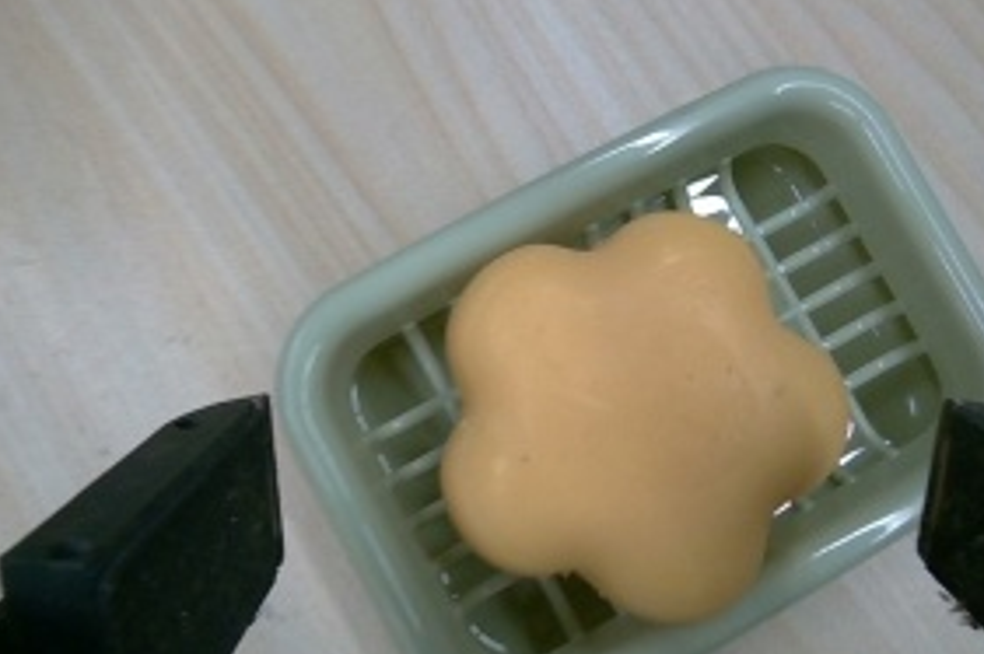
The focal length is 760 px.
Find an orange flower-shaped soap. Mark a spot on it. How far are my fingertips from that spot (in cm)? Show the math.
Where the fingertips would meet: pixel (591, 428), depth ≈ 11.2 cm
Orange flower-shaped soap: pixel (653, 407), depth ≈ 11.2 cm
Ahead = object depth - fingertip depth = 11.2 - 11.2 = 0.0 cm
Right of the fingertips ≈ 0.9 cm
Down from the fingertips ≈ -0.3 cm
Distance = sqrt(ahead^2 + right^2 + down^2) = sqrt(0.0^2 + 0.9^2 + (-0.3)^2) = 0.9 cm
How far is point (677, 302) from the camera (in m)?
0.114
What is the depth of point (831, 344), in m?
0.151
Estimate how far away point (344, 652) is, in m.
0.155
